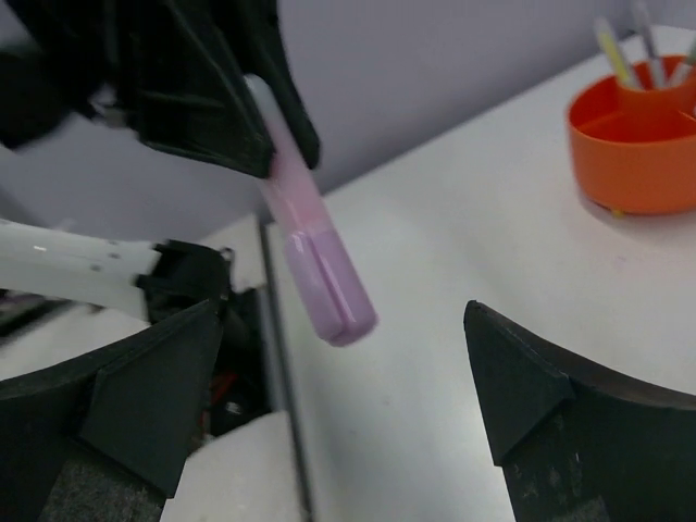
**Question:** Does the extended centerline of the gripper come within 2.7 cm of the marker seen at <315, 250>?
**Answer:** yes

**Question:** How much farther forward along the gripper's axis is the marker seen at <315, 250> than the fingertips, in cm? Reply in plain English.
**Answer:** The approach depth from the fingertips to the marker seen at <315, 250> is about 2.1 cm.

